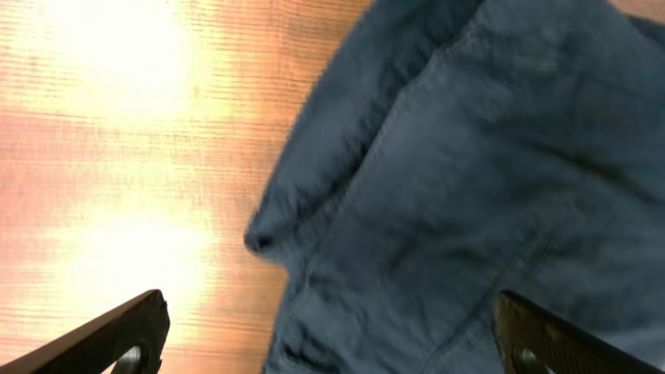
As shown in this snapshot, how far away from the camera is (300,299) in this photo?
8.08 inches

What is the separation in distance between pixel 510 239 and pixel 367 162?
9.3 cm

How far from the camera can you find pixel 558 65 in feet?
0.531

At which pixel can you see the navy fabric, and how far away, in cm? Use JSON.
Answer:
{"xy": [469, 156], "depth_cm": 17.6}

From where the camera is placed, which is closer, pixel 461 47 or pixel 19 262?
pixel 461 47

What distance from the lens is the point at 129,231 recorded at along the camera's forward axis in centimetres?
19.5

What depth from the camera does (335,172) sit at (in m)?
0.181

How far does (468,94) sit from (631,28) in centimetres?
8.1

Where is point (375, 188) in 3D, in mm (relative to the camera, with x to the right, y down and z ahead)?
(23, 0, 182)

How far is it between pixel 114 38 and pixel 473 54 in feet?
0.555

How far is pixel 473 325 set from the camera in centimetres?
20.4

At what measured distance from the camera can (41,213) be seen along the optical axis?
0.618 ft

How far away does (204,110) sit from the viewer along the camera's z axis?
17.1cm

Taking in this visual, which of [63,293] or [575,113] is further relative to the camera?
[63,293]

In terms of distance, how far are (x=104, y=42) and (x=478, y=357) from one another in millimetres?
270

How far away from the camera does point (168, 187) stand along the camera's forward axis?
0.186 meters

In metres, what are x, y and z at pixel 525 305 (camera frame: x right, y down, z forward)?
(0.047, 0.029, 0.082)
